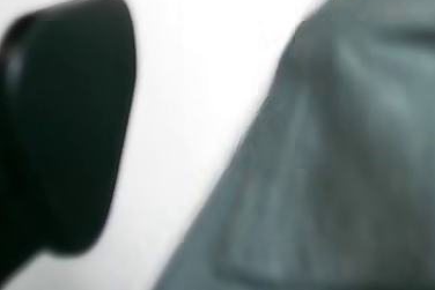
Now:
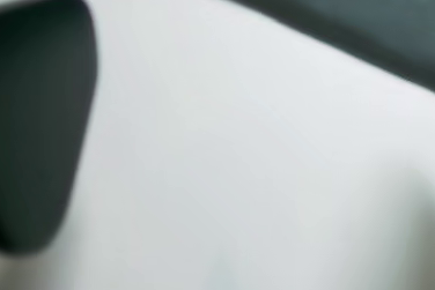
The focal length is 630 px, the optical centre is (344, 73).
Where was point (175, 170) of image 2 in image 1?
out of view
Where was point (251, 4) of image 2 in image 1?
out of view
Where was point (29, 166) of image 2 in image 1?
on the gripper
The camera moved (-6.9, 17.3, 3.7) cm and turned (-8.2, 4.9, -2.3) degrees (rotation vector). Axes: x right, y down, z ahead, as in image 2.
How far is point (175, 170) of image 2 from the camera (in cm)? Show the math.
Match in image 1: out of view, so can't triangulate
Depth ≈ 17.0 cm
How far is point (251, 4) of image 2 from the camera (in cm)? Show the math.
Match in image 1: out of view, so can't triangulate
Depth ≈ 17.8 cm
